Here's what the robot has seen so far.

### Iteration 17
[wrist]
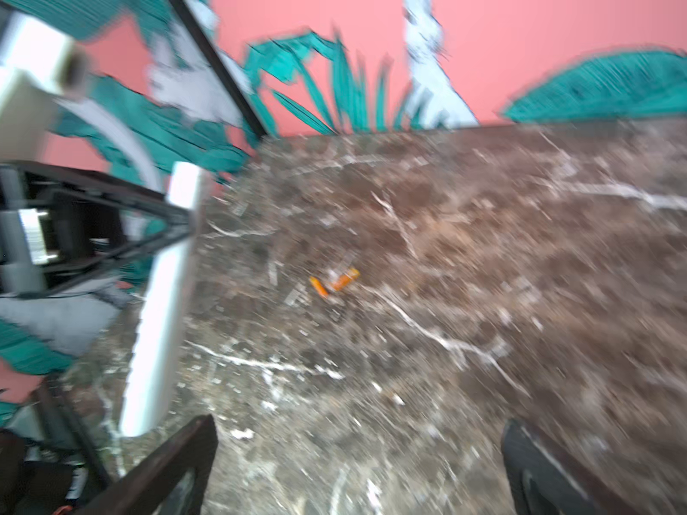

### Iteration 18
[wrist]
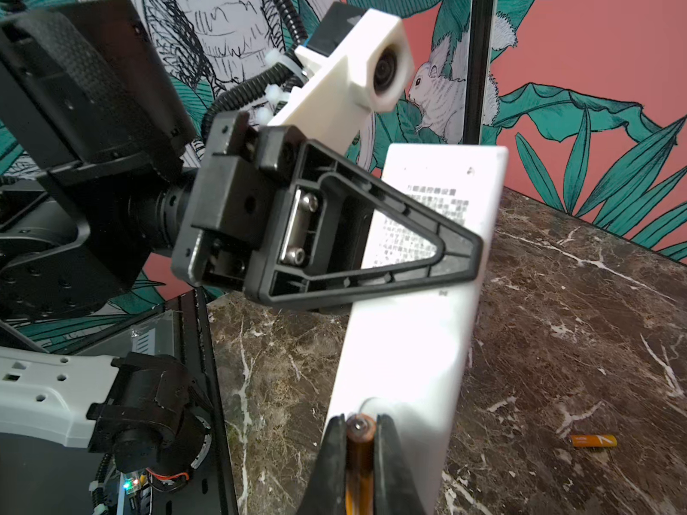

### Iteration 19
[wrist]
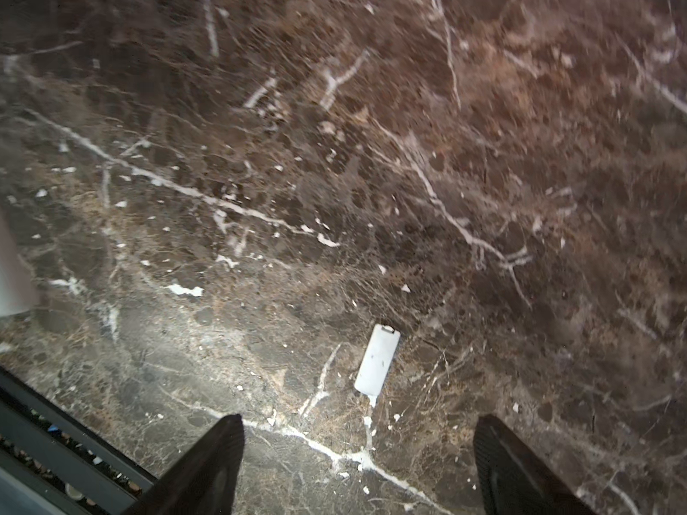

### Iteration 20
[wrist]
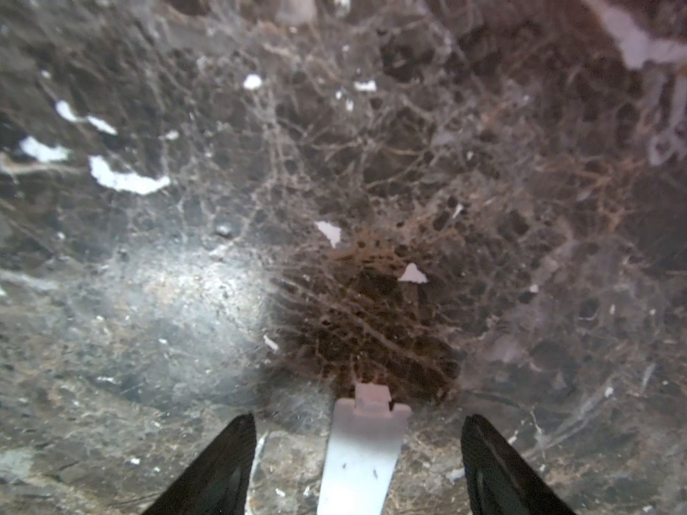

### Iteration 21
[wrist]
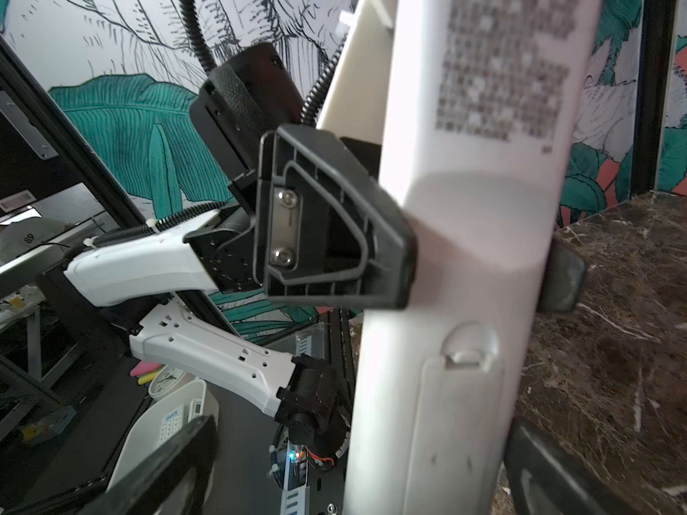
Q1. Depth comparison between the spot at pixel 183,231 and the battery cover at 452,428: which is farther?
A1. spot at pixel 183,231

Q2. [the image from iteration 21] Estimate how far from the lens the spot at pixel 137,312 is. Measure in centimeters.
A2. 36.1

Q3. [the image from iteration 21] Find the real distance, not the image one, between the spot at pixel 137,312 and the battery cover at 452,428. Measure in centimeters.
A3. 39.8

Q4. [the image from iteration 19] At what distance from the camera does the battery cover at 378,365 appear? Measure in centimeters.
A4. 25.9

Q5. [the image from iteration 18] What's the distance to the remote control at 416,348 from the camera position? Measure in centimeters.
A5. 10.7

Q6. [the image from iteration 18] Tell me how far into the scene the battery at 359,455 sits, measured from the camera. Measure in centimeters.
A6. 7.9

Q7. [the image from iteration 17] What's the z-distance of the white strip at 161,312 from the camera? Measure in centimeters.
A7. 19.7

